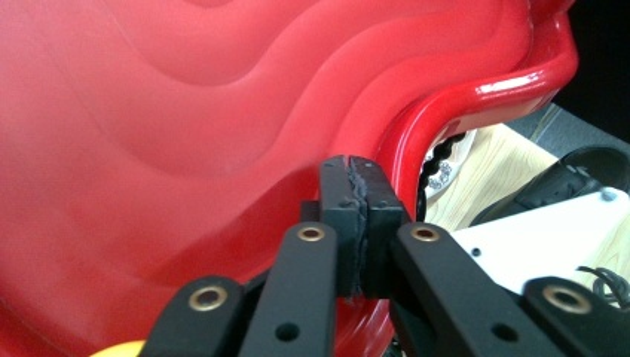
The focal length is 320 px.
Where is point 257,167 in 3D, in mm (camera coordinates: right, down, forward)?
(-23, -5, 130)

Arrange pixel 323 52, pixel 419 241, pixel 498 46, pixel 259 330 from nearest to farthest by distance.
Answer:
pixel 259 330 < pixel 419 241 < pixel 323 52 < pixel 498 46

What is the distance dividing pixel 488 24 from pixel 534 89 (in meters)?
0.050

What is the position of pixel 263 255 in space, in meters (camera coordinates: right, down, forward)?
(-0.019, 0.028, 0.120)

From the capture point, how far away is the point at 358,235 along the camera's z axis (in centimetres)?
8.2

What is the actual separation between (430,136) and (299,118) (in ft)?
0.176

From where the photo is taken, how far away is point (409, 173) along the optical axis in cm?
10.4

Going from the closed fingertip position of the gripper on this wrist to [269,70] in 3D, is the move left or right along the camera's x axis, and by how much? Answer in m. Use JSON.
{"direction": "left", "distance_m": 0.028}

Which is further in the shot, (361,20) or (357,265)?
(361,20)

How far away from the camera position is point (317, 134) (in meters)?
0.137

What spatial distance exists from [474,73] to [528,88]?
1.02 inches

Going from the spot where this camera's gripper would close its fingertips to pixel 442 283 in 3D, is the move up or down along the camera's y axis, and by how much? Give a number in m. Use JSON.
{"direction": "down", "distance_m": 0.017}

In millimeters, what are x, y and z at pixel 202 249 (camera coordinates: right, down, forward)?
(-43, 27, 122)

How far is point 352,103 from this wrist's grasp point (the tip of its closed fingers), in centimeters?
4.7

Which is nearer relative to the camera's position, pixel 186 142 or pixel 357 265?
pixel 357 265

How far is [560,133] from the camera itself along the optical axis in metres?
1.507

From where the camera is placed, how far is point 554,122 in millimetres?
1538

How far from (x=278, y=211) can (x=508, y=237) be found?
0.107 meters

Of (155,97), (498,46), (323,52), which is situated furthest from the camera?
(498,46)

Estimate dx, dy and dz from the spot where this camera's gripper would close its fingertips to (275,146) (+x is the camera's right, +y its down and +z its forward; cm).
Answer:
(-2.6, -1.5, 2.1)

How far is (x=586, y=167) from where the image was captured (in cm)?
41.6

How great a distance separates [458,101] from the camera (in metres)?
0.135

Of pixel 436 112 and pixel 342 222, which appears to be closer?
pixel 342 222

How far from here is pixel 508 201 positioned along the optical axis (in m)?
0.434

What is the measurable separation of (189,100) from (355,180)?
7.0cm

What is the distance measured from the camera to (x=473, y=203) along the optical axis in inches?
18.78
